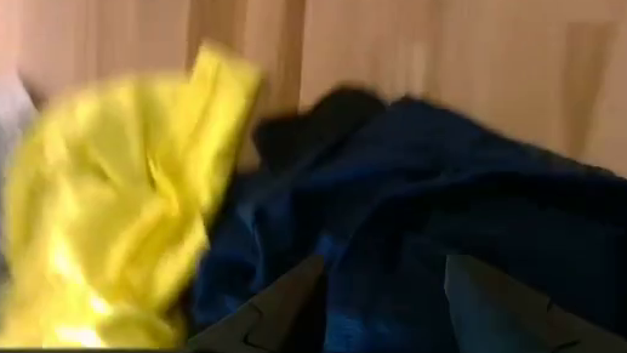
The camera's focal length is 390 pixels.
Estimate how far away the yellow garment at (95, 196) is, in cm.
26.9
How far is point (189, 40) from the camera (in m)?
0.288
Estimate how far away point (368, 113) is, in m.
0.263
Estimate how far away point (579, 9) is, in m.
0.269
